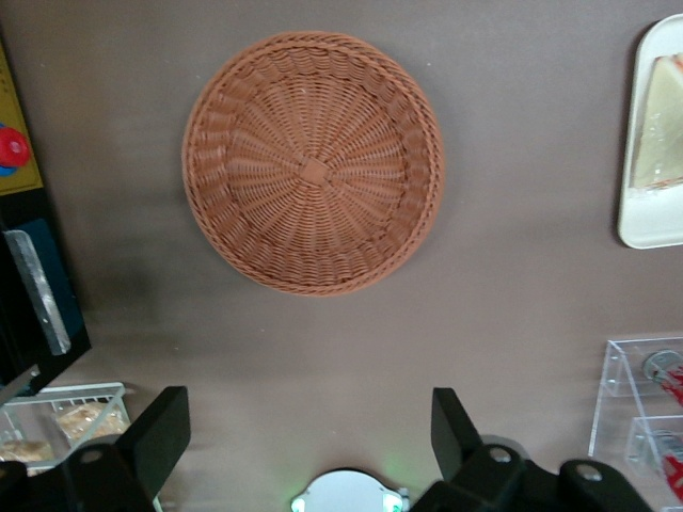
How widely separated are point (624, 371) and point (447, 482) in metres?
0.66

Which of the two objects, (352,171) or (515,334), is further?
(515,334)

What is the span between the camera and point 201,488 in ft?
2.36

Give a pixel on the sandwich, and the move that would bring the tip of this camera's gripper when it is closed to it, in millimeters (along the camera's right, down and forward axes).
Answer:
(661, 133), offset (378, -200, 313)

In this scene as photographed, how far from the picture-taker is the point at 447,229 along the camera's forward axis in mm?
538

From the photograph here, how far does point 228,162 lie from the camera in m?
0.50

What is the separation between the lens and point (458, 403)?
5.24 inches

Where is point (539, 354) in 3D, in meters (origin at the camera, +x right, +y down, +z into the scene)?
(0.285, 0.136, 0.603)

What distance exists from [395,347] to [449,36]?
40.6cm

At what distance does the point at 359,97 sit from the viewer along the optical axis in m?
0.47

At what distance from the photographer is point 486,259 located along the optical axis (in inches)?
21.73

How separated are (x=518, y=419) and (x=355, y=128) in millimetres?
508

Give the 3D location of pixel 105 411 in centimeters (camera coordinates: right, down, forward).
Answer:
(-34.2, 21.4, 58.8)

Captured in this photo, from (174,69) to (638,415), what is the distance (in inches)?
32.08

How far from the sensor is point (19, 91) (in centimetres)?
48.9

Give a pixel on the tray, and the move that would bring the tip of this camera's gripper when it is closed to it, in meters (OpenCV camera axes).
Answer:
(640,229), offset (0.392, -0.093, 0.363)

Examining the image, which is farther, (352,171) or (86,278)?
(86,278)

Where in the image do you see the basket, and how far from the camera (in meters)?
(313, 176), 0.502 meters

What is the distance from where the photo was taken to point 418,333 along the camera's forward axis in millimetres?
596

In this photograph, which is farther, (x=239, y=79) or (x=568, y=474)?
(x=239, y=79)
